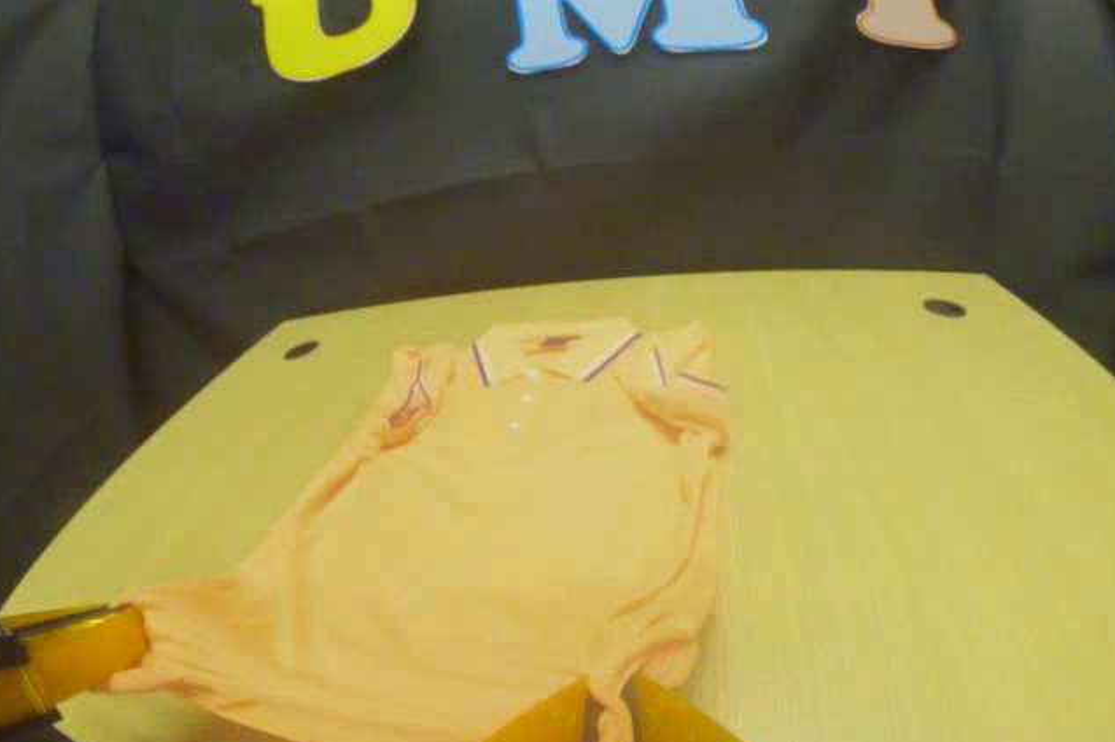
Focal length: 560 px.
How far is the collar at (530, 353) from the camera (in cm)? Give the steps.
Real size ≈ 16.0 cm
Edges: (473, 356), (627, 348)
Size in the image = √((627 − 473)² + (356 − 348)²) = 154 px
Depth = focal length × real size / size in the image = 560 × 16.0 / 154 = 58.2 cm
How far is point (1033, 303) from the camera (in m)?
0.623
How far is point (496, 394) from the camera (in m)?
0.509
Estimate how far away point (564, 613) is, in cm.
30.8
